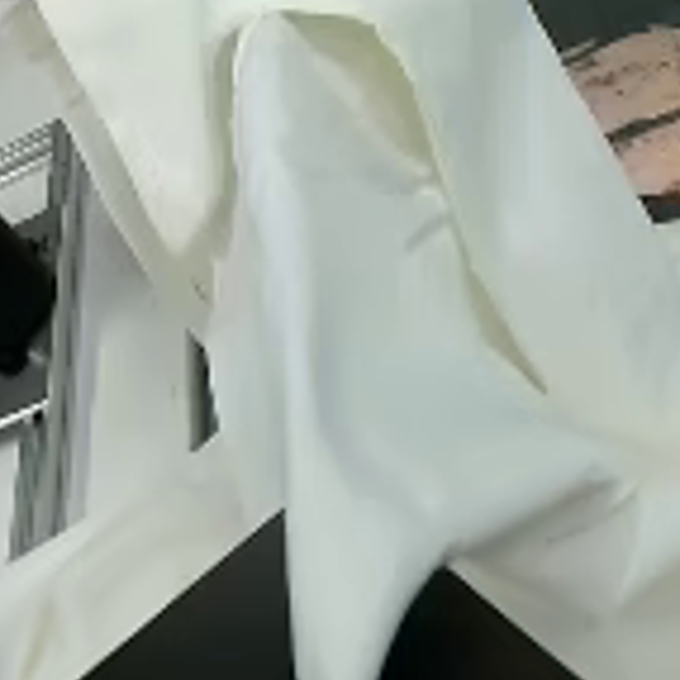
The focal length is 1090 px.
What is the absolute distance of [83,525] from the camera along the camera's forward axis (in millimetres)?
511

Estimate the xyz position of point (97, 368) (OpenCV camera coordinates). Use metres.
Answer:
(-0.144, 0.017, 0.647)

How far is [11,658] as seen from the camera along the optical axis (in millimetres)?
480

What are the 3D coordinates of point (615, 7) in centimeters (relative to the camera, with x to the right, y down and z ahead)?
(15.6, -18.9, 63.5)

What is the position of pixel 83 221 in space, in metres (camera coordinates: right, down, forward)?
(-0.179, -0.083, 0.765)

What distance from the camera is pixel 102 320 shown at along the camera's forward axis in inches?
26.69

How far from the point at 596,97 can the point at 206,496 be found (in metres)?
0.296

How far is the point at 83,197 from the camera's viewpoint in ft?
2.576

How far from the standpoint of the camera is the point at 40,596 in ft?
1.603

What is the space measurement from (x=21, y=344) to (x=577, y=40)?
14.68 inches

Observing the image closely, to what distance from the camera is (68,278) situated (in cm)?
71.2

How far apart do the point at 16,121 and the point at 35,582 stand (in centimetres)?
53.4

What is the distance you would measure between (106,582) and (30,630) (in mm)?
39

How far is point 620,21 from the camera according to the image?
24.60 inches

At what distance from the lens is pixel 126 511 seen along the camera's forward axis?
511mm

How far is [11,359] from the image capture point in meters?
0.658

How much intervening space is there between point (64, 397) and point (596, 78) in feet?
1.144

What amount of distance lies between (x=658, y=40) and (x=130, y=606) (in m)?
0.401
